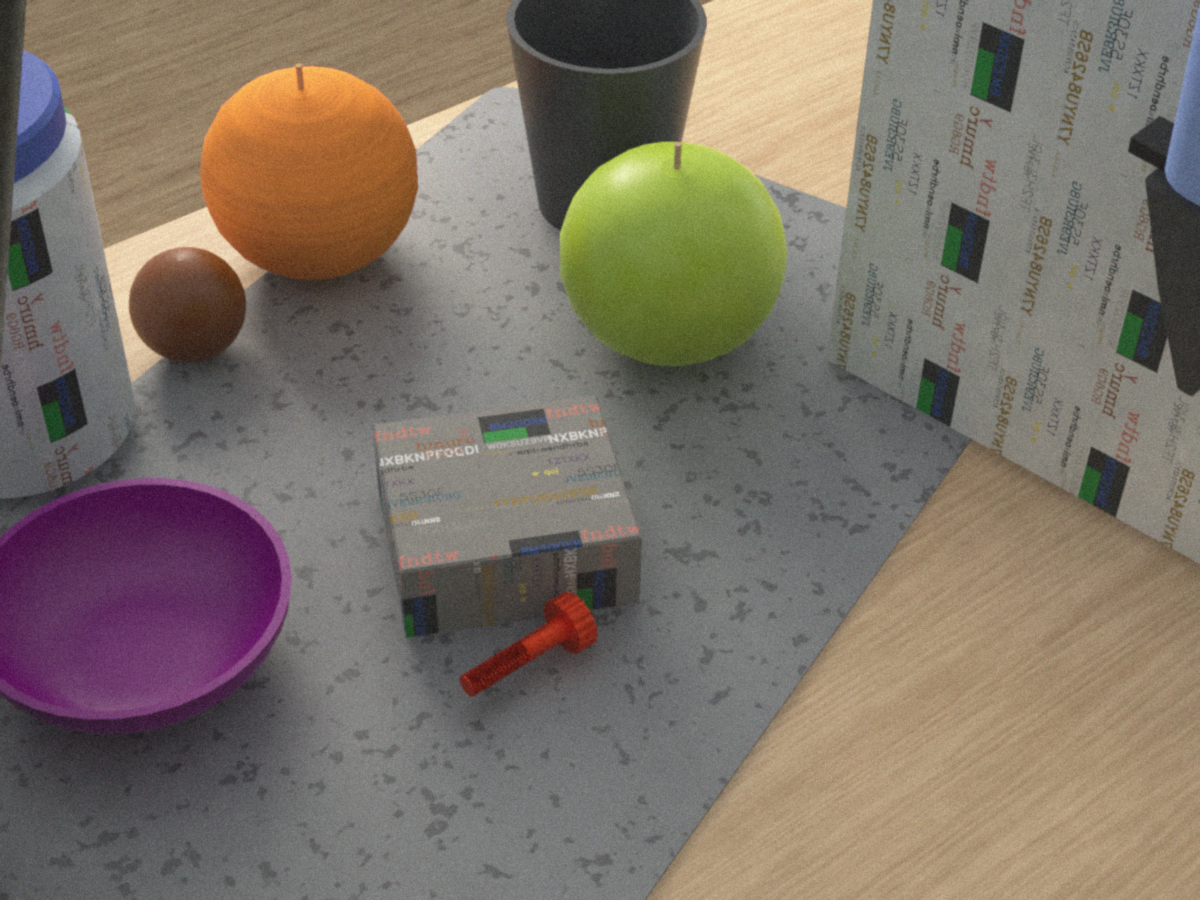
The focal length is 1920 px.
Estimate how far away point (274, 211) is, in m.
0.708
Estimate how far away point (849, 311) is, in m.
0.704
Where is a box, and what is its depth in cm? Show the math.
Pixel: (505, 514)
Opposite edges: (386, 531), (627, 495)
Apparent size = √((627 − 386)² + (531 − 495)²) = 244 px
Physical size ≈ 7.9 cm
Depth = focal length × physical size / apparent size = 1920 × 7.9 / 244 = 62.2 cm
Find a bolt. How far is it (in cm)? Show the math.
Pixel: (558, 629)
Opposite edges: (463, 689), (589, 610)
Apparent size = √((589 − 463)² + (689 − 610)²) = 149 px
Physical size ≈ 4.8 cm
Depth = focal length × physical size / apparent size = 1920 × 4.8 / 149 = 61.9 cm
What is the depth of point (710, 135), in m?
0.837
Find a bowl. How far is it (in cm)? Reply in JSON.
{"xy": [137, 604], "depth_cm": 62.7}
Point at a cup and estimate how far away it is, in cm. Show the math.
Pixel: (600, 101)
Opposite edges: (523, 115), (687, 115)
Apparent size = 687 − 523 = 164 px
Physical size ≈ 6.4 cm
Depth = focal length × physical size / apparent size = 1920 × 6.4 / 164 = 74.9 cm
